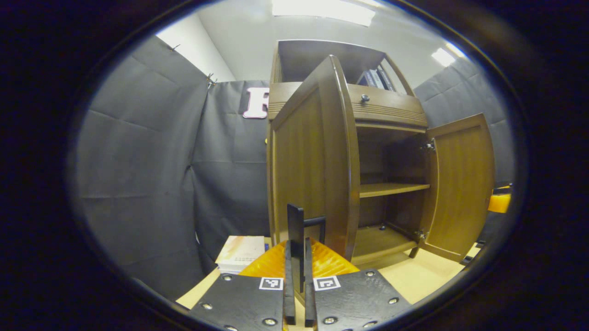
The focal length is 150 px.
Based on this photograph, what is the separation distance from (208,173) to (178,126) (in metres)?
0.418

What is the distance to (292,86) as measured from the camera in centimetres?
38.2

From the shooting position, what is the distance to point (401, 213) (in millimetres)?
525

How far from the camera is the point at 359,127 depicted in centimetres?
38.9

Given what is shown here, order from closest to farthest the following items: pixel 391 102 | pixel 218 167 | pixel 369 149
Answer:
pixel 391 102, pixel 369 149, pixel 218 167

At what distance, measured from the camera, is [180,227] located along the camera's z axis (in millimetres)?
603

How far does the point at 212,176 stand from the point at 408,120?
1105 millimetres

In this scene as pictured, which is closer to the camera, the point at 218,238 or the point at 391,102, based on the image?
the point at 391,102

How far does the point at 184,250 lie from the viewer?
1.810ft

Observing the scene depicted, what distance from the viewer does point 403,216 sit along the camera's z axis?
0.499 metres

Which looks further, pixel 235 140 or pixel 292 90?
pixel 235 140

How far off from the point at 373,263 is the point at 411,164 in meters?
0.477

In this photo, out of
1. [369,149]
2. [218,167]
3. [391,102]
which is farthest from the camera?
[218,167]

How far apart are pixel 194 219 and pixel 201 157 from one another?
0.500 meters

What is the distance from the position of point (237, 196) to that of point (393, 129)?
964 mm

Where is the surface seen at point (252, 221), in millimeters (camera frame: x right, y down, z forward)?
(-288, 437, 955)

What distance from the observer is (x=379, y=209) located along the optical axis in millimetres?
646

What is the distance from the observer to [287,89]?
1.248 ft

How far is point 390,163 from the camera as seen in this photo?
25.24 inches

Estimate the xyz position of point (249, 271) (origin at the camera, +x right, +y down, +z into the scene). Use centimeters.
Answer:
(-3.1, 8.4, 7.6)

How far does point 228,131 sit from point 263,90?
0.477 m

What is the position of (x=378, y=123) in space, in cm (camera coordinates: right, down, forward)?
(25.3, -14.9, 37.1)

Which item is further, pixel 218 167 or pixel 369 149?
pixel 218 167
